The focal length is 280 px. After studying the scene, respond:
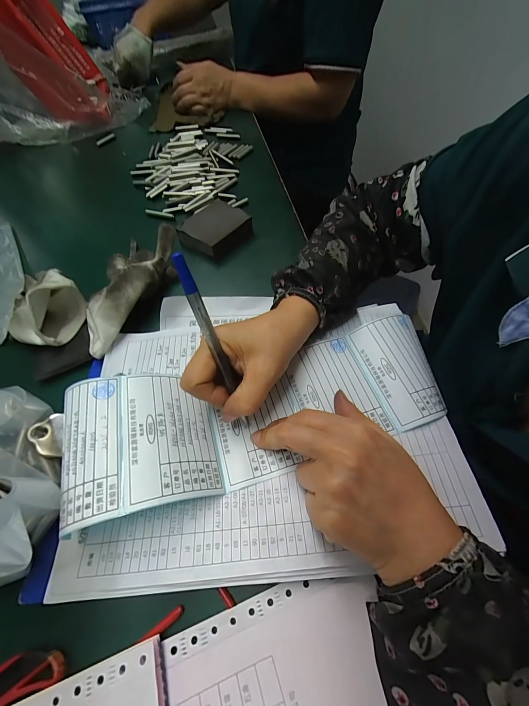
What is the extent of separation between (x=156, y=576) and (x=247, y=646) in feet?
0.225

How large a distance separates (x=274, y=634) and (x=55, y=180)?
905 millimetres

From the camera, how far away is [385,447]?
0.571ft

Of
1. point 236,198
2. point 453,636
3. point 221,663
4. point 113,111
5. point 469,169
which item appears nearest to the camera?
point 453,636

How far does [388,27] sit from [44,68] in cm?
67.1

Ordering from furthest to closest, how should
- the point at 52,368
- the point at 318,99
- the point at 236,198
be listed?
the point at 318,99
the point at 236,198
the point at 52,368

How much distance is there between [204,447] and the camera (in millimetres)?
215

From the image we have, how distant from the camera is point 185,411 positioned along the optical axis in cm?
22.3

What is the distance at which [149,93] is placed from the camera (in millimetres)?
730

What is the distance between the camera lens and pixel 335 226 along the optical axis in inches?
10.81

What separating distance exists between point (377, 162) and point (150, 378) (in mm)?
1107

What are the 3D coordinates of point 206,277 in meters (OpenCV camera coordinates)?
(-0.075, -0.096, 0.355)

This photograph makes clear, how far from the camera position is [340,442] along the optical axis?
171 millimetres

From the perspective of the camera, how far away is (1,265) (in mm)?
364

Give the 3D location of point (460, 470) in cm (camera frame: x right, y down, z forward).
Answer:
(14.4, 8.6, 20.4)

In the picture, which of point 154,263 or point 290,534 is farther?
point 154,263

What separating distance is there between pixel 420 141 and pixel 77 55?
1075 mm

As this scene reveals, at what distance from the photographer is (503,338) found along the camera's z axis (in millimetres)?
182

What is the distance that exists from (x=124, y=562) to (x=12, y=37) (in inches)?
28.86

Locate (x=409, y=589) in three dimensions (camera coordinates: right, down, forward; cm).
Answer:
(7.5, 12.2, 14.4)

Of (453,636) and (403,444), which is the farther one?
(403,444)

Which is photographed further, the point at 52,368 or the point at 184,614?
the point at 52,368

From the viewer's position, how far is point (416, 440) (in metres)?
0.217
